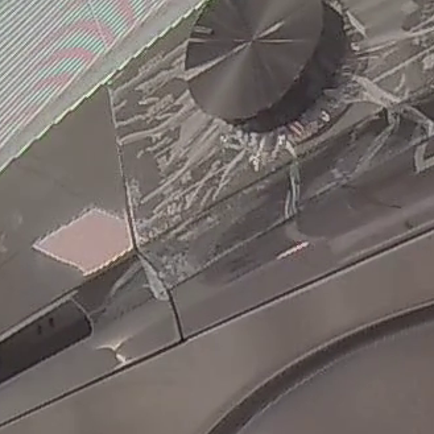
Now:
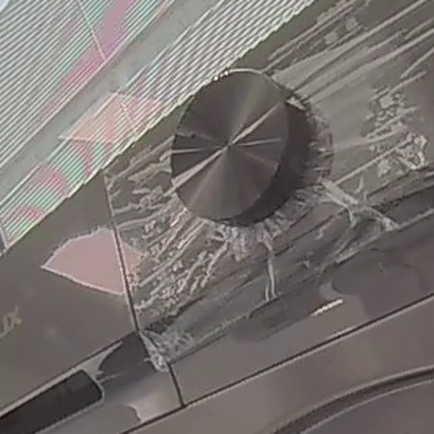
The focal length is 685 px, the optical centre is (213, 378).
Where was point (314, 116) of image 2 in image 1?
[349, 11]
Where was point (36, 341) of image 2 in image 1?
[22, 268]
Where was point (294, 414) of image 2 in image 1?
[310, 348]
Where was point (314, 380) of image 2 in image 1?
[335, 308]
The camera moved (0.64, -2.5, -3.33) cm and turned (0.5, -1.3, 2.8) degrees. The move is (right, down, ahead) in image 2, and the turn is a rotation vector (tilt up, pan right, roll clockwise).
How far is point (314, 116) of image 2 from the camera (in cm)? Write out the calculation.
Same point in image 1: (349, 11)
Lens distortion: too large to triangulate
Estimated depth ≈ 23.7 cm
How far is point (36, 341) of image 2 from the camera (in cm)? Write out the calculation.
Same point in image 1: (22, 268)
Lens distortion: too large to triangulate
Estimated depth ≈ 35.0 cm
